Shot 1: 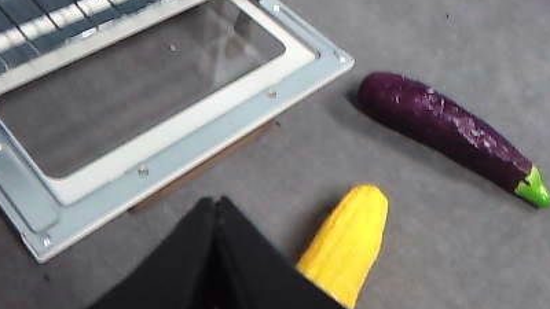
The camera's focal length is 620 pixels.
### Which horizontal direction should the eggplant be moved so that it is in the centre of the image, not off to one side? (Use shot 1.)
left

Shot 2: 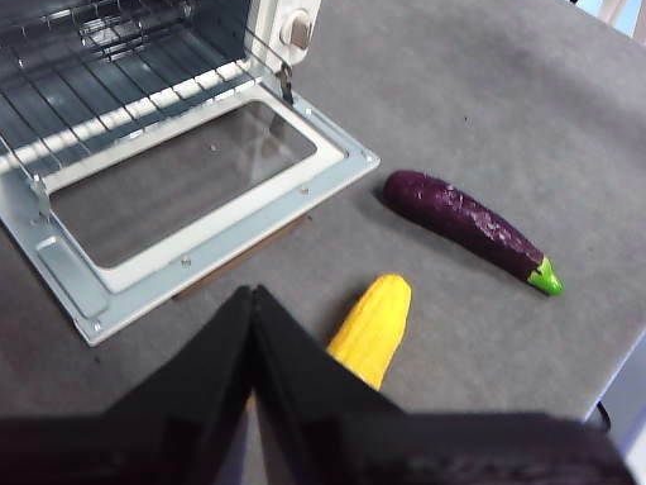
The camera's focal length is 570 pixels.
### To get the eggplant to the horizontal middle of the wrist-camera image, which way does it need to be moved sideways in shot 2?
left

